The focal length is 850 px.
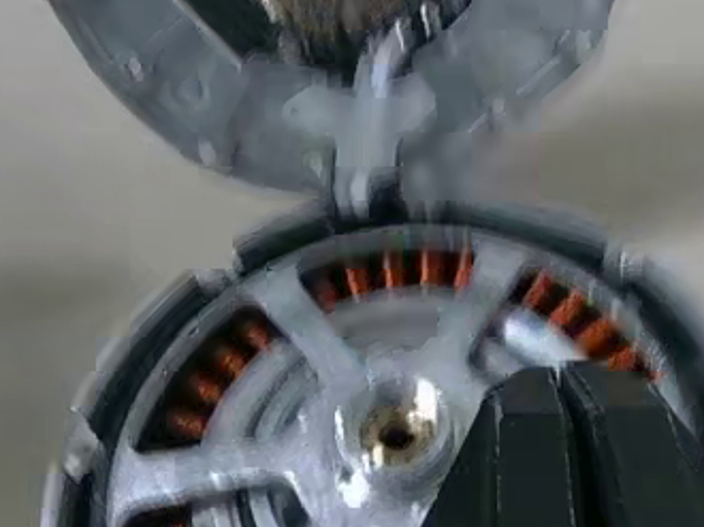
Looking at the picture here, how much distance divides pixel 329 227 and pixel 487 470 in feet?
0.20

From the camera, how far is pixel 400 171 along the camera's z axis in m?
0.13

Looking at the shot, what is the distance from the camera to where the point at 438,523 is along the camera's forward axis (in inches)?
2.81

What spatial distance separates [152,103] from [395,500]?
6.7 centimetres

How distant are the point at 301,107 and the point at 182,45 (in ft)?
0.06

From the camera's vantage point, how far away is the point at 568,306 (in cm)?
11.1

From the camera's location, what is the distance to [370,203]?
0.13 meters

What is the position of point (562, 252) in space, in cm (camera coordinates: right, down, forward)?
(3.0, -0.1, 11.5)

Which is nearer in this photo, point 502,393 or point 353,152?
point 502,393

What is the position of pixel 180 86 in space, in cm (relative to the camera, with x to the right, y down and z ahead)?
(-2.4, -2.6, 12.7)

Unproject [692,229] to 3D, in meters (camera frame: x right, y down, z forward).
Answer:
(0.066, -0.007, 0.155)

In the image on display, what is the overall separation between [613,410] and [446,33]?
71mm

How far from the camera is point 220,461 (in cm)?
11.2

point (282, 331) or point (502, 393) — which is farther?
point (282, 331)

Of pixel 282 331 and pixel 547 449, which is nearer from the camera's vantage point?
pixel 547 449

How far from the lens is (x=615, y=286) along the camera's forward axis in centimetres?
11.2

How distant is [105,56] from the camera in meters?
0.12

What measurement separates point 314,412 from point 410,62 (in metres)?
0.05

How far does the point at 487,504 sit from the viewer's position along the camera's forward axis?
71mm

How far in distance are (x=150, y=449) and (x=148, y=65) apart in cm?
5.4

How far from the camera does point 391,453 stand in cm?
11.2
